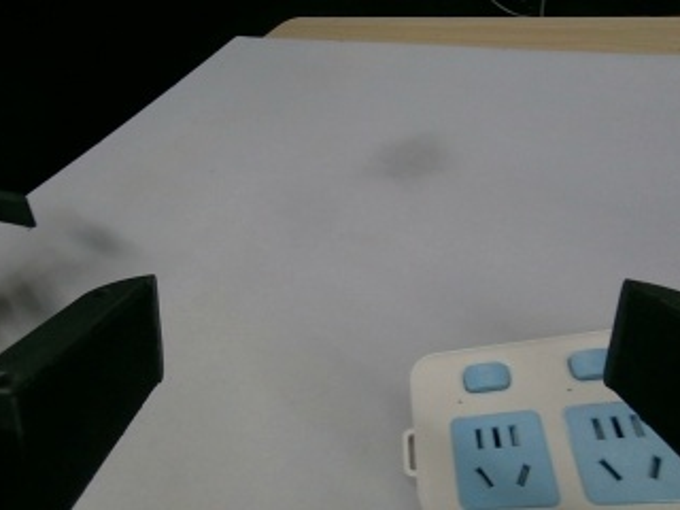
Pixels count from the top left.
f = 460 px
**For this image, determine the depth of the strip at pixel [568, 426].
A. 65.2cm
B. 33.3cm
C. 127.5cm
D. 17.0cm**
D. 17.0cm

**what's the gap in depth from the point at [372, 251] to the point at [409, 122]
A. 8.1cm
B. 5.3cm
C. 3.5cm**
A. 8.1cm

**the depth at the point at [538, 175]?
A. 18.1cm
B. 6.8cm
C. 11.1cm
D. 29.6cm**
D. 29.6cm

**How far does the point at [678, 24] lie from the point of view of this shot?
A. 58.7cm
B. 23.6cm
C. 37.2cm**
C. 37.2cm

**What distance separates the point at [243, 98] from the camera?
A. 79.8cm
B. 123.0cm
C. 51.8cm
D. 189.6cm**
C. 51.8cm

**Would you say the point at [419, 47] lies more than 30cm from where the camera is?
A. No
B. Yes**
B. Yes

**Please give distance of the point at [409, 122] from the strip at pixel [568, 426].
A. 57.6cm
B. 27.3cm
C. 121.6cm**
B. 27.3cm

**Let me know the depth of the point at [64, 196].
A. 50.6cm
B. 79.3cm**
A. 50.6cm

